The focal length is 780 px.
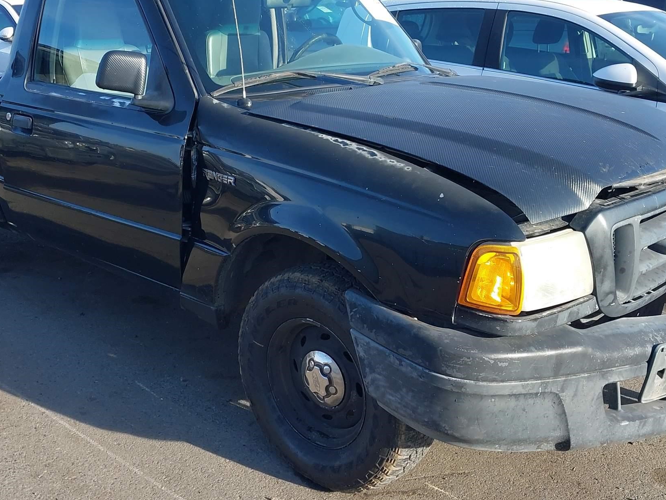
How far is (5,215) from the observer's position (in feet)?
13.9

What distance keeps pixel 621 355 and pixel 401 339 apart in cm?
70

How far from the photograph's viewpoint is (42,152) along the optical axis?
378 cm

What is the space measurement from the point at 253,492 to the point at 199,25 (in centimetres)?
195

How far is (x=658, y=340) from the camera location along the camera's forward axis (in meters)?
2.66

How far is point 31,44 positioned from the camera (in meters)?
3.90

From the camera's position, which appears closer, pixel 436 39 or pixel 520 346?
pixel 520 346

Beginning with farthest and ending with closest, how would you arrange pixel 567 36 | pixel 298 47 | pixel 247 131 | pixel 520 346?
1. pixel 567 36
2. pixel 298 47
3. pixel 247 131
4. pixel 520 346

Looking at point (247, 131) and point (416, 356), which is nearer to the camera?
point (416, 356)

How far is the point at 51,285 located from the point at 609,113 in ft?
11.5

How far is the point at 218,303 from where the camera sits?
10.6 ft

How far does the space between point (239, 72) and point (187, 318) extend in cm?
174

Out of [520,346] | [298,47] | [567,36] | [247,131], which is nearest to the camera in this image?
[520,346]

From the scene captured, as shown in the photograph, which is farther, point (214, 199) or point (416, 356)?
point (214, 199)

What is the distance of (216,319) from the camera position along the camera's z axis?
10.7ft

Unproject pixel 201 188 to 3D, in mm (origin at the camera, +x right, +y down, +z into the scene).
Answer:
(-543, -253, 3163)

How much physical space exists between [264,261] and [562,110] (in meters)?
1.36

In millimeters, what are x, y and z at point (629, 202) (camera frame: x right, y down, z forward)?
(993, -163, 2711)

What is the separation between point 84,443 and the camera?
3279 mm

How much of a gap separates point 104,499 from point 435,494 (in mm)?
1261

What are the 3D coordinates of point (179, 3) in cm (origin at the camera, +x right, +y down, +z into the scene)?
(-68, -109, 333)

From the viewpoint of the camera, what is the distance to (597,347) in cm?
254

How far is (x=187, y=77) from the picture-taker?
3.20 meters
